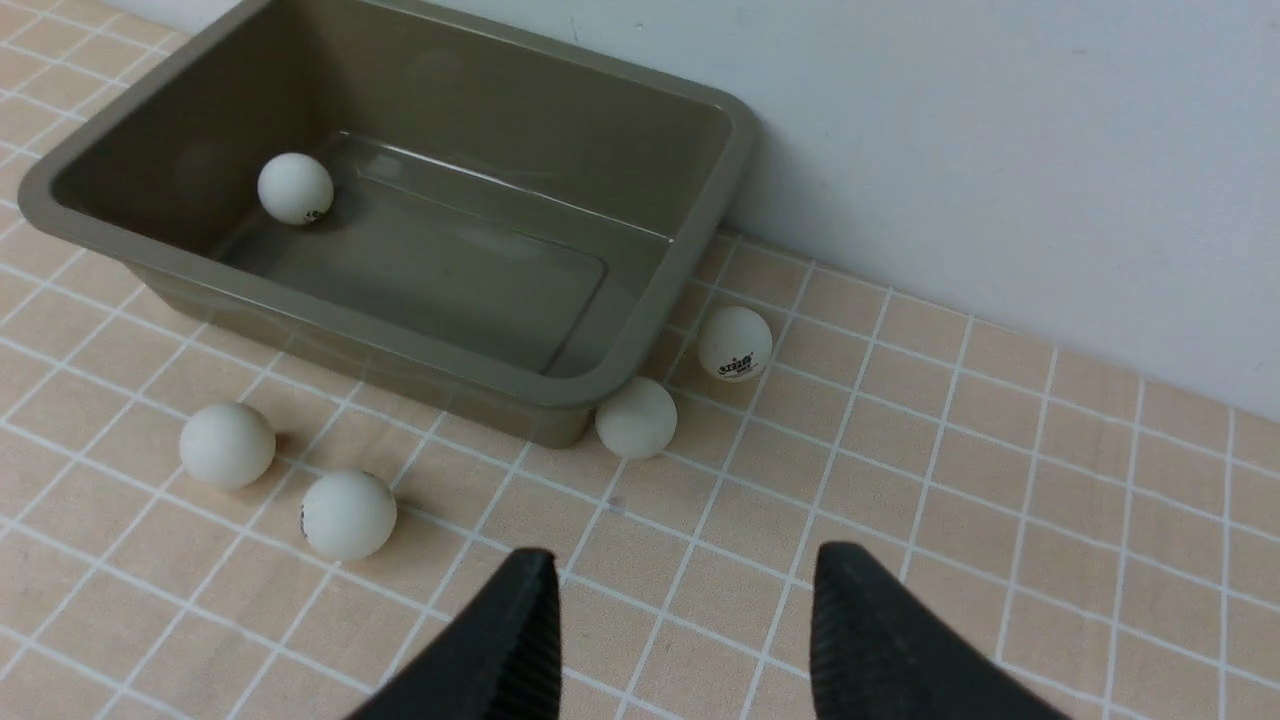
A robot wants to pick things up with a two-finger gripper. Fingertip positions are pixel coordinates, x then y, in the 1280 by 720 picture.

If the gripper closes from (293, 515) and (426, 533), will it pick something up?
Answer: Yes

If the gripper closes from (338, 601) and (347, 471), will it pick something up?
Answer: No

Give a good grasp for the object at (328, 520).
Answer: [[288, 490], [433, 561]]

